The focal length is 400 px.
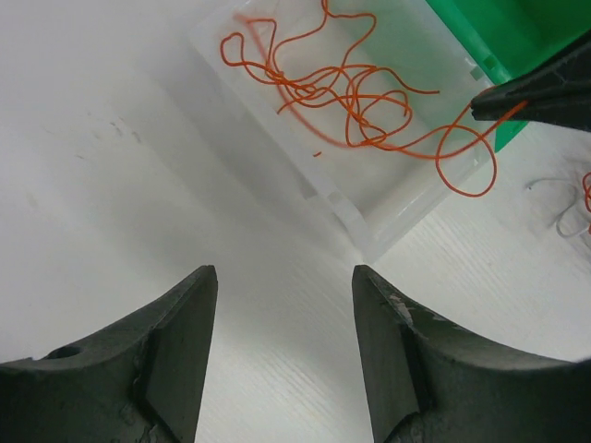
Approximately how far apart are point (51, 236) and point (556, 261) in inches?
15.40

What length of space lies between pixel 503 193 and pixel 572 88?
0.571 feet

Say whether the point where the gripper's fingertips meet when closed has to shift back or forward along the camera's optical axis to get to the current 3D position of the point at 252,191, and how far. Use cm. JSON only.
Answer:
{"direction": "forward", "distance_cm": 15.0}

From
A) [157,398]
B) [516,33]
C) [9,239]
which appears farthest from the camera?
[516,33]

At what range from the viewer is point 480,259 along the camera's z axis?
31.7 centimetres

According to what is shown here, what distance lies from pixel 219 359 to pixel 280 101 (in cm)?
19.9

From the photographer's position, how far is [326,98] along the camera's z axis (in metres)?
0.30

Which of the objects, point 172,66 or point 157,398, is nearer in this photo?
point 157,398

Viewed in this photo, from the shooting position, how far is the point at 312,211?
0.994 ft

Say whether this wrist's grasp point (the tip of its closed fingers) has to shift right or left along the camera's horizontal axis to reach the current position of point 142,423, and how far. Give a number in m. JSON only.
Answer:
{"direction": "left", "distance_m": 0.024}

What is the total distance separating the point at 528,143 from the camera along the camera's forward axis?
1.049 feet

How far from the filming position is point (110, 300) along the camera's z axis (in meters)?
0.29

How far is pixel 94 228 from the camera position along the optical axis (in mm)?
289

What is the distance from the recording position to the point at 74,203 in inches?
11.32

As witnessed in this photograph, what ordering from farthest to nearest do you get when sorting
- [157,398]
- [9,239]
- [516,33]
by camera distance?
[516,33] → [9,239] → [157,398]

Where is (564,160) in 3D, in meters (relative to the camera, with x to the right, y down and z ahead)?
(0.217, -0.050, 0.323)

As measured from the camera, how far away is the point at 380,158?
0.31 metres

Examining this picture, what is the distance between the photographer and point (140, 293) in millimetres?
292

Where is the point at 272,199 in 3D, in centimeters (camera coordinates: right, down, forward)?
(-1.7, -1.6, 30.0)

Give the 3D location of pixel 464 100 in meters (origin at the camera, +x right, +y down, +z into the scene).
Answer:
(0.106, -0.076, 0.250)

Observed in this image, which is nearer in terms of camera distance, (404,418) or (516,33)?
(404,418)

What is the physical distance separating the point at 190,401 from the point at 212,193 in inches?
8.05

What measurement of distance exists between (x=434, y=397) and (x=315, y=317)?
0.792 feet

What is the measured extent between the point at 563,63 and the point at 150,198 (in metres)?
0.26

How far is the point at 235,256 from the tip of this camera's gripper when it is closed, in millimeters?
155

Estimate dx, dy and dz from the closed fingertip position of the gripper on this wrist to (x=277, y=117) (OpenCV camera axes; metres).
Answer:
(-0.006, -0.078, 0.077)

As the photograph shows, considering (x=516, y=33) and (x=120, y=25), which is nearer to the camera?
(x=120, y=25)
